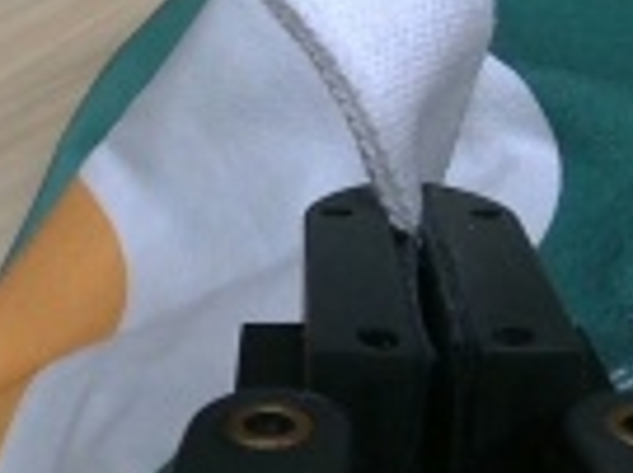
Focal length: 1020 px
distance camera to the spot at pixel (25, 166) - 31.1 cm
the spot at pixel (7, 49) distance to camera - 33.8 cm
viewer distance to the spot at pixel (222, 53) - 23.2 cm
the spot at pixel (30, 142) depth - 31.6 cm
